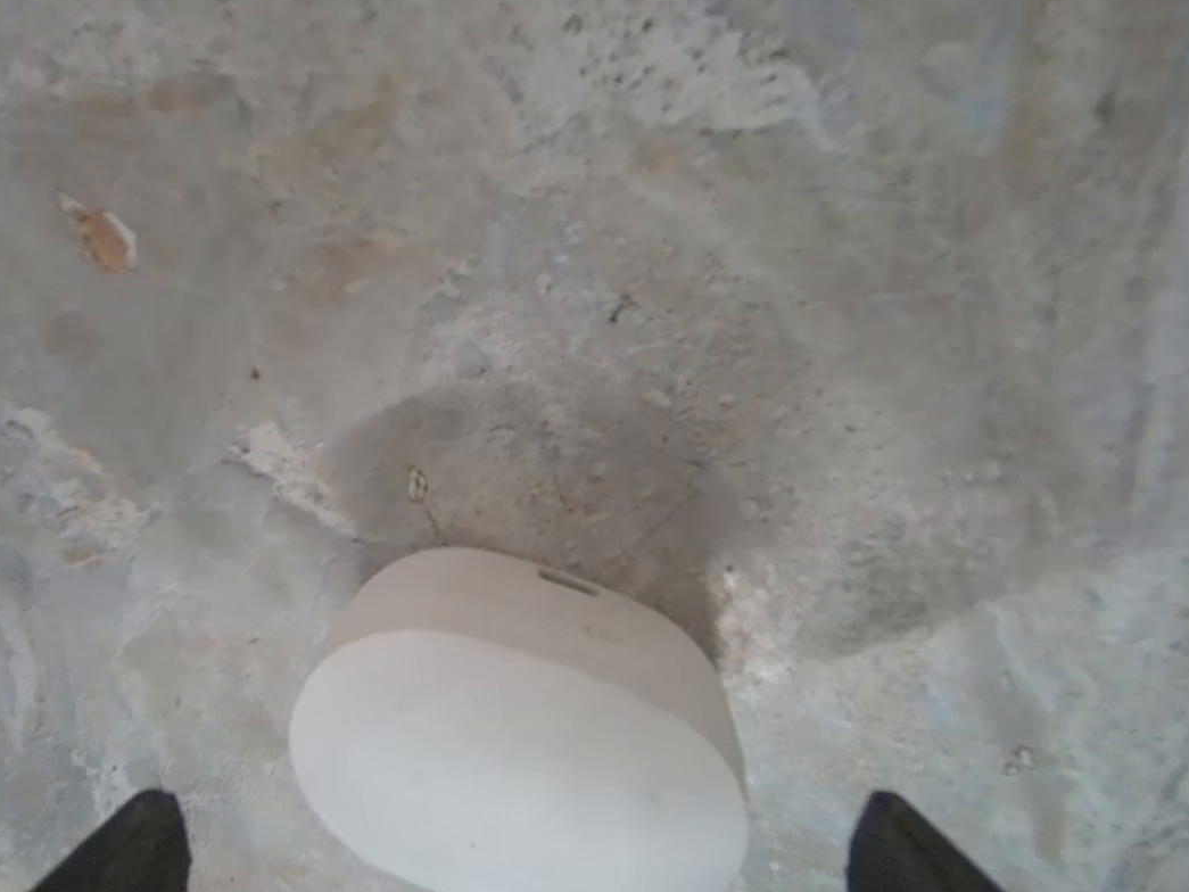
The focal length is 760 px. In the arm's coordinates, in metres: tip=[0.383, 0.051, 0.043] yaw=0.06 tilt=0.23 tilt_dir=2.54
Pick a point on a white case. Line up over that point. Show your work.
White case: at (514, 764)
Where the gripper would land: (496, 826)
Offset right in the picture ≈ 0.003 m
Offset up in the picture ≈ 0.010 m
Picture right, in the arm's axes = (cos(yaw), sin(yaw)) = (cos(0.06), sin(0.06)) = (0.998, 0.060)
Picture up, in the arm's axes = (-sin(yaw), cos(yaw)) = (-0.060, 0.998)
Move = offset right · picture right + offset up · picture up = 0.003 · (0.998, 0.060) + 0.010 · (-0.060, 0.998) = (0.002, 0.010) m
New position = tip + move = (0.383, 0.051) + (0.002, 0.010) = (0.385, 0.061) m
Distance to move = √(0.002² + 0.010²) = 0.010 m
Lined up already (within 0.02 m)? 0.010 < 0.02, so yes
